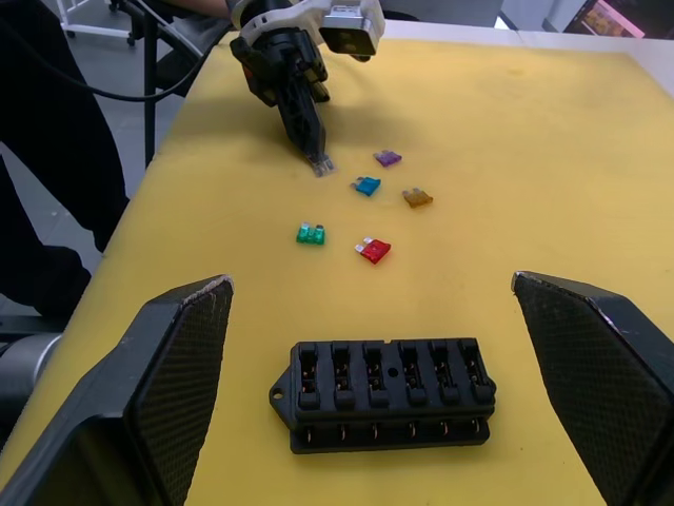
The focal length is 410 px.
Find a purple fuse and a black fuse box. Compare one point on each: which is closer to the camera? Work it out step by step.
Purple fuse: pixel (387, 157), depth ≈ 33.4 cm
Black fuse box: pixel (348, 395), depth ≈ 17.3 cm
Depths: 17.3 < 33.4
Answer: black fuse box
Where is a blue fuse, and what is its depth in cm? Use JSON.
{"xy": [365, 185], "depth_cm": 30.7}
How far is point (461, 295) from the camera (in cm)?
24.9
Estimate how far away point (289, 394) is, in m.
0.191
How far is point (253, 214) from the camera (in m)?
0.283
